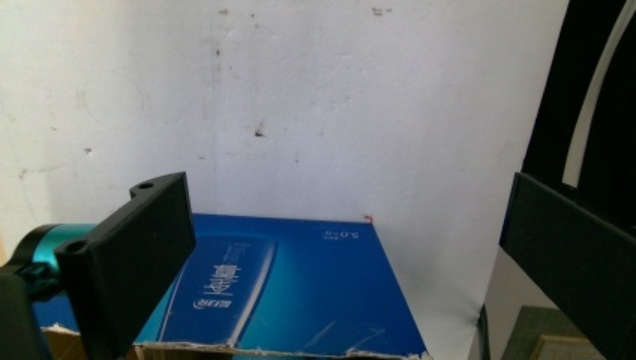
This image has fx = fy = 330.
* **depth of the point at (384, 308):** 20 cm
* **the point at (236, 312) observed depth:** 19 cm
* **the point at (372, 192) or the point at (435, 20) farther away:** the point at (372, 192)
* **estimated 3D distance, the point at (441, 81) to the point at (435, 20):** 5 cm
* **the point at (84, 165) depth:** 29 cm
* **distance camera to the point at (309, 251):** 26 cm
